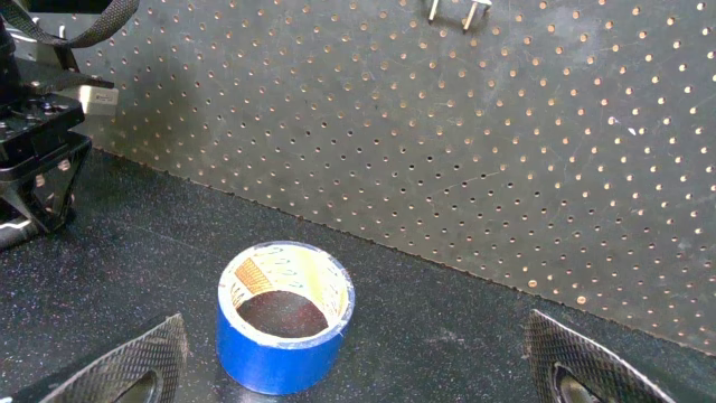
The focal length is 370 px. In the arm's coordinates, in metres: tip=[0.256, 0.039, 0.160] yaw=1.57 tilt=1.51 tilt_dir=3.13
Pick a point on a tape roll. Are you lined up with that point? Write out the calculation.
Tape roll: pixel (276, 364)
Going straight down, the gripper lands: below the image
Gap right in the image ≈ -0.018 m
Gap up in the image ≈ 0.062 m
Image right, in the arm's axes = (cos(yaw), sin(yaw)) = (cos(1.57), sin(1.57)) = (0.001, 1.000)
Image up, in the arm's axes = (-sin(yaw), cos(yaw)) = (-1.000, 0.001)
Move = gap right × image right + gap up × image up = -0.018 × (0.001, 1.000) + 0.062 × (-1.000, 0.001) = (-0.062, -0.018) m
New position = tip + move = (0.256, 0.039) + (-0.062, -0.018) = (0.194, 0.021) m
Distance to move = √((-0.062)² + (-0.018)²) = 0.065 m
Lined up (within 0.02 m)? 0.065 ≥ 0.02, so no
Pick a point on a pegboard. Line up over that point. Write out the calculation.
Pegboard: pixel (496, 146)
Going straight down, the gripper lands: below the image
Gap right in the image ≈ 0.125 m
Gap up in the image ≈ 0.233 m
Image right, in the arm's axes = (cos(yaw), sin(yaw)) = (cos(1.57), sin(1.57)) = (0.001, 1.000)
Image up, in the arm's axes = (-sin(yaw), cos(yaw)) = (-1.000, 0.001)
Move = gap right × image right + gap up × image up = 0.125 × (0.001, 1.000) + 0.233 × (-1.000, 0.001) = (-0.233, 0.125) m
New position = tip + move = (0.256, 0.039) + (-0.233, 0.125) = (0.023, 0.164) m
Distance to move = √((-0.233)² + 0.125²) = 0.264 m
Lined up to begin with (within 0.02 m)? 0.264 ≥ 0.02, so no
